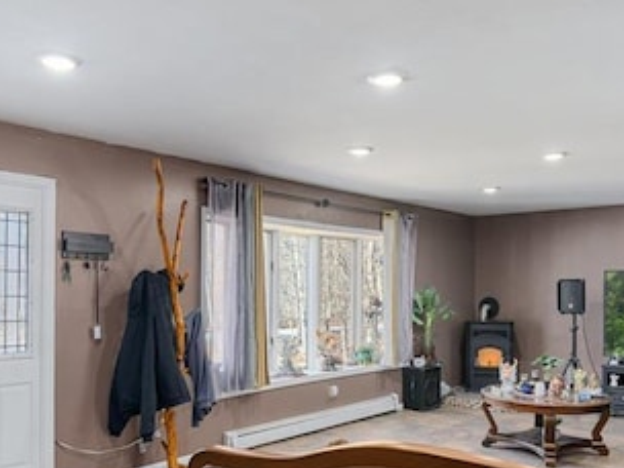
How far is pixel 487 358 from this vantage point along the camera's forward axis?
7.79 metres

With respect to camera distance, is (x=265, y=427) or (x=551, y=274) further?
(x=551, y=274)

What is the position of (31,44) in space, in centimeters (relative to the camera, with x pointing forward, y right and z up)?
(270, -117, 78)

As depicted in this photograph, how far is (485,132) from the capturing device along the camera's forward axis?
4.10 m

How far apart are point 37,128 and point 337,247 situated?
332 cm

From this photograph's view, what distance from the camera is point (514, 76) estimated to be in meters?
3.07

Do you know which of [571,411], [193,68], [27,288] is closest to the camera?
[193,68]

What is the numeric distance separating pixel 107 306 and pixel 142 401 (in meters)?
0.72

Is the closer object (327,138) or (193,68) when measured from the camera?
(193,68)

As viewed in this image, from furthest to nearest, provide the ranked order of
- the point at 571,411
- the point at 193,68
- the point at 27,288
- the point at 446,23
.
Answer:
the point at 571,411 > the point at 27,288 > the point at 193,68 > the point at 446,23

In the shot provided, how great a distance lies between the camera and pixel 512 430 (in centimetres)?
576

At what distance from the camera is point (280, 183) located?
18.8 feet

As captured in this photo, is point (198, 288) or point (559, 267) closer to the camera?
point (198, 288)

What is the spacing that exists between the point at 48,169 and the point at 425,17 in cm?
273

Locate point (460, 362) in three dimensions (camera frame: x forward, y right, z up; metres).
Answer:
(8.08, 1.99, -1.74)

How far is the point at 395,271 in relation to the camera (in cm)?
691

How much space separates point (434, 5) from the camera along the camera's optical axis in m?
2.33

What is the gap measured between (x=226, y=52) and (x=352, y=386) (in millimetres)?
4321

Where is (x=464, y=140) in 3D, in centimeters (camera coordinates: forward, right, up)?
(432, 105, 62)

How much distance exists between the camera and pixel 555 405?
15.4 feet

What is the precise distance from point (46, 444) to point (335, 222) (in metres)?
3.46

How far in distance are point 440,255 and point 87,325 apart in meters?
4.88

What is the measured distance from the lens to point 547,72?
3003 mm
